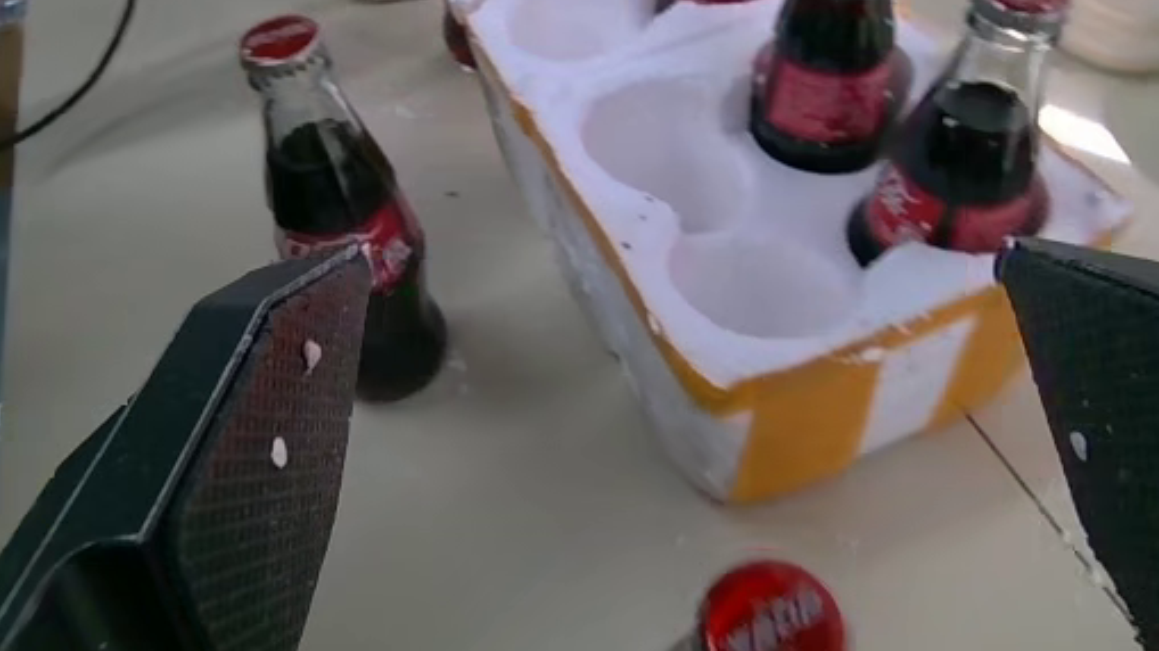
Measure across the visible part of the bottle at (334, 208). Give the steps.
Actual size ≈ 4.8 cm
Opposite edges: (276, 236), (394, 181)
Size in pixels = √((394 - 276)² + (236 - 181)²) = 130 px
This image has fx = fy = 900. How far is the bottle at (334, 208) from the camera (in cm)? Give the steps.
Depth = focal length × actual size / size in pixels = 900 × 4.8 / 130 = 33.2 cm
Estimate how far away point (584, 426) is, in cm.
37.9
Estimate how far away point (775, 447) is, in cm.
31.1
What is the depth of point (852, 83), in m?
0.356
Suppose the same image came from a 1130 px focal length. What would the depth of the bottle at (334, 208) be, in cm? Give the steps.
Depth = focal length × actual size / size in pixels = 1130 × 4.8 / 130 = 41.7 cm
